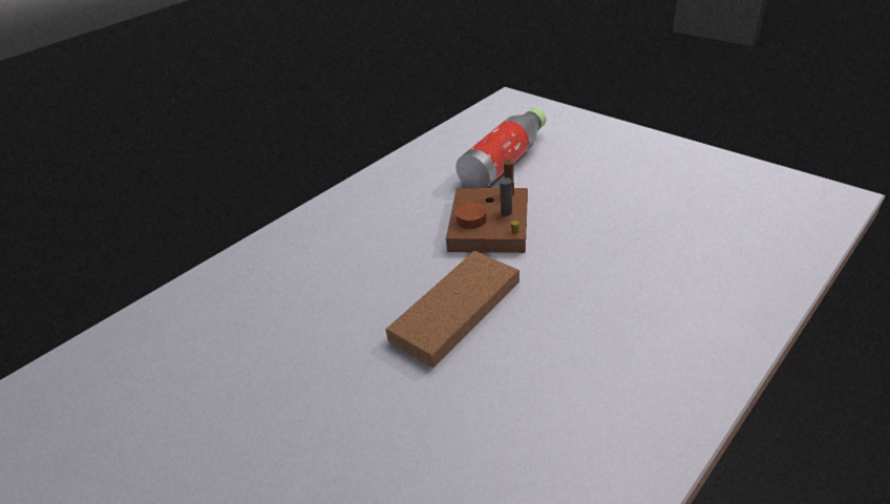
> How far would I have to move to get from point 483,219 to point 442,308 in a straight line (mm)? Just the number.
134
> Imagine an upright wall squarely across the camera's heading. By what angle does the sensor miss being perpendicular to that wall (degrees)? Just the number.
51
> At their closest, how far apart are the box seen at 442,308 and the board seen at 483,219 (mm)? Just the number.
18
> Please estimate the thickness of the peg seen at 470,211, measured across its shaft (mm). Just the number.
34
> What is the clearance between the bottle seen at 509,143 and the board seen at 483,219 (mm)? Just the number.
12
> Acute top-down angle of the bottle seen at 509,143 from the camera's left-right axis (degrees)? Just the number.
55
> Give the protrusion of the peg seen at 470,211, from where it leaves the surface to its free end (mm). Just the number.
12
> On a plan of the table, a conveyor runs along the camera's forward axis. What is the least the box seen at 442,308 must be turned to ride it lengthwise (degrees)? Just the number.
44
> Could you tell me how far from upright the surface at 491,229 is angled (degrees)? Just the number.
90
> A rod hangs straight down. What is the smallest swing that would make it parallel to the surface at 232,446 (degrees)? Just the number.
90
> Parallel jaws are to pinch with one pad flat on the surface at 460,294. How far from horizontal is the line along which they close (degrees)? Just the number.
90
